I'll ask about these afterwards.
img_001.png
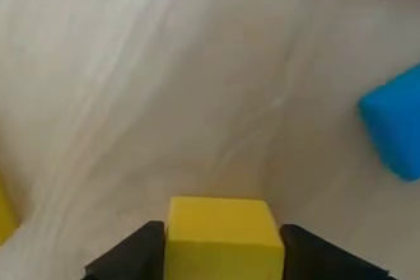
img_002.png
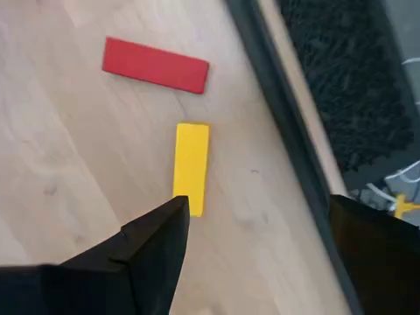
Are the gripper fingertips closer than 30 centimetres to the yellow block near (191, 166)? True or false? True.
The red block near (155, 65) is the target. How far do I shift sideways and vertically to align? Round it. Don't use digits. Left: seven centimetres, up: five centimetres.
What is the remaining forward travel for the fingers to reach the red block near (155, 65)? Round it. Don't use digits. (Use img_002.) Thirteen centimetres.
